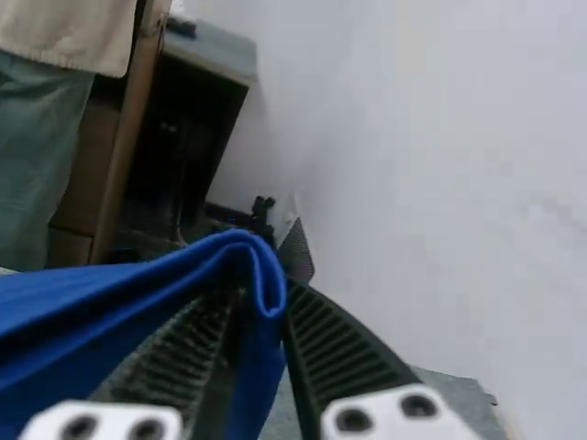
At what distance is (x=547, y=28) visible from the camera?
0.61 m

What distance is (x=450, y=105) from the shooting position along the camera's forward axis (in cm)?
76.8

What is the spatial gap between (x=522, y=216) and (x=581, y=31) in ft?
0.85

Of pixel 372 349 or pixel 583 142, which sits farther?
pixel 583 142

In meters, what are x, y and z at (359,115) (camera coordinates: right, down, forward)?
(0.191, -0.267, 1.113)

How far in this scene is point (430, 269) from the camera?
673 mm

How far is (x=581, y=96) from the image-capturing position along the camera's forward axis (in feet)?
1.72

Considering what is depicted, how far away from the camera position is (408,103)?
2.973 feet

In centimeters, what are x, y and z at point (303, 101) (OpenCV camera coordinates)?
(5.3, -41.9, 152.4)

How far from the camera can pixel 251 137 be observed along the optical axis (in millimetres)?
1626

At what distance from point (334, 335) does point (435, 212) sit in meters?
0.66

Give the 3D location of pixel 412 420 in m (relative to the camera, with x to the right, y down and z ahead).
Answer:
(0.022, 0.036, 0.074)

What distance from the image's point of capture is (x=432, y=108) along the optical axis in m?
0.82

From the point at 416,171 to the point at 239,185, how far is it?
3.350ft

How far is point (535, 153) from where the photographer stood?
56.4 cm

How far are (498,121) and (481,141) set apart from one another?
0.04 meters

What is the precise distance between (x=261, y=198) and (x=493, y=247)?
1.15m

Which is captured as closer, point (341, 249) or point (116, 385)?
point (116, 385)

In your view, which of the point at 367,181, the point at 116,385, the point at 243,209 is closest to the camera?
the point at 116,385

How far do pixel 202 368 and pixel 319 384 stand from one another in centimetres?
2.5

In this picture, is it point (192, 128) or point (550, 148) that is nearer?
point (550, 148)

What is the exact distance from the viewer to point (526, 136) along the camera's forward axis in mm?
587

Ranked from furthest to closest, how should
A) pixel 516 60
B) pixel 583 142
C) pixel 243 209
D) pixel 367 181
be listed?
pixel 243 209 → pixel 367 181 → pixel 516 60 → pixel 583 142
